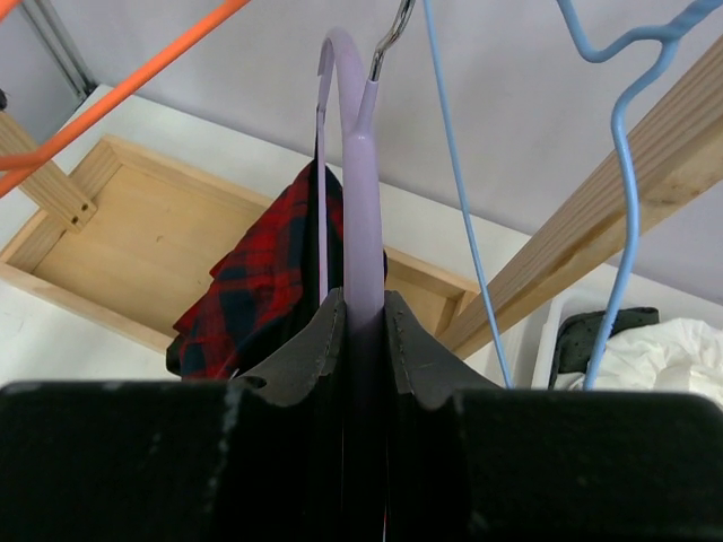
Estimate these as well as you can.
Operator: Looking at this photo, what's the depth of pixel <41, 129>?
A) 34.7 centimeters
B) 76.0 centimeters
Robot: B
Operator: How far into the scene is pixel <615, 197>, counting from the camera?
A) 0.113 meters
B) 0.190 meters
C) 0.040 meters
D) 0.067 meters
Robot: B
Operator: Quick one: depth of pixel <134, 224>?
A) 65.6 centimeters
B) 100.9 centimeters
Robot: A
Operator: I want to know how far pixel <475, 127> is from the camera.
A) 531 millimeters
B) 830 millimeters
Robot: A
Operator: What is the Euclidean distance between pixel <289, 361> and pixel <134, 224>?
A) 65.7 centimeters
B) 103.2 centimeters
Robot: A
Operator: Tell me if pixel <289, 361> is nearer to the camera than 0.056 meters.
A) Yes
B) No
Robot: B
